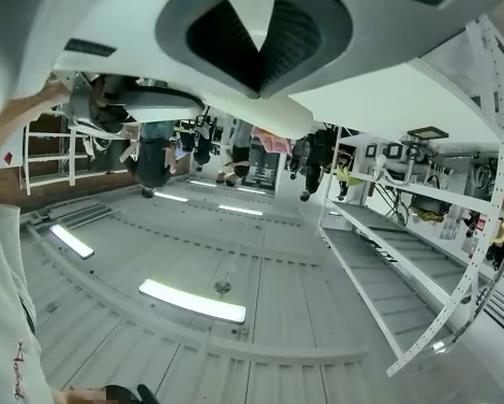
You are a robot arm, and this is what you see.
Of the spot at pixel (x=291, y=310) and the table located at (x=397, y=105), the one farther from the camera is the spot at pixel (x=291, y=310).
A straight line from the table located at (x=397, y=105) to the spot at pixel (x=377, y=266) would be 1.6 m long.
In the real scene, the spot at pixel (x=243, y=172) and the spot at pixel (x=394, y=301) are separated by 2.9 m, point to point.
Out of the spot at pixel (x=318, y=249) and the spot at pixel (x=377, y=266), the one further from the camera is the spot at pixel (x=318, y=249).
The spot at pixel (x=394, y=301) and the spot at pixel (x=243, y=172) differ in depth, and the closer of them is the spot at pixel (x=394, y=301).
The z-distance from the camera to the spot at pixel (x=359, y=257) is 1.5 m.
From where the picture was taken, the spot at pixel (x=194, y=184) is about 4.6 m away.
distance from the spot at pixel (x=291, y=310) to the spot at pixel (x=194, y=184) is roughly 3.9 m
